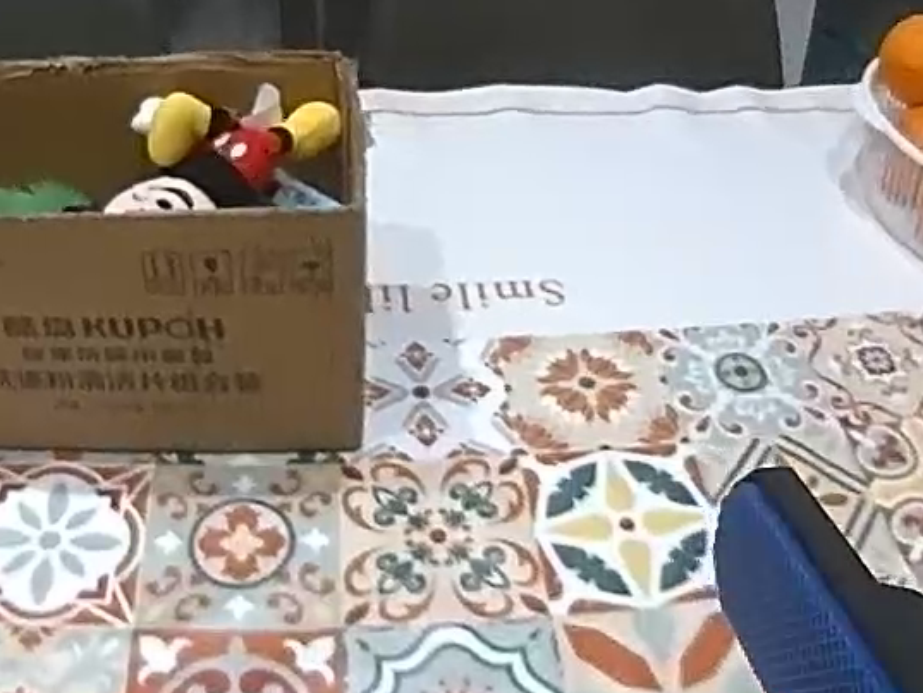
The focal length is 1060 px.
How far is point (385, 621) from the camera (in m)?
0.439
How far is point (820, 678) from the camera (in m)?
0.086
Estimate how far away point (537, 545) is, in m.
0.474
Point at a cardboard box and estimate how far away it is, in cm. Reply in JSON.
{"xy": [52, 332], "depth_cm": 47.4}
